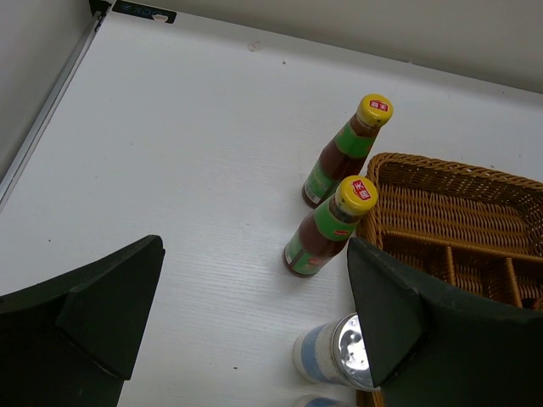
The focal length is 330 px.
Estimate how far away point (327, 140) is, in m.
0.536
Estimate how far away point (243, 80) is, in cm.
56.3
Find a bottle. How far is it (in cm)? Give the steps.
Position in the image: (344, 156)
Edges: (332, 140), (363, 164)
Size in the image = sqrt((363 - 332)**2 + (164 - 140)**2) = 39 px
Real size ~ 4.4 cm
Depth = focal length * real size / size in the image = 330 * 4.4 / 39 = 37.2 cm
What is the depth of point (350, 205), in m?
0.274
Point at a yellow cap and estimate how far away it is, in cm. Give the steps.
Position in the image: (376, 109)
Edges: (360, 103), (389, 117)
Size in the image = sqrt((389 - 360)**2 + (117 - 103)**2) = 32 px
Real size ~ 3.2 cm
Depth = focal length * real size / size in the image = 330 * 3.2 / 32 = 33.0 cm
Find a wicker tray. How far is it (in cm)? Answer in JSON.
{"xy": [461, 222], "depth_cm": 49.8}
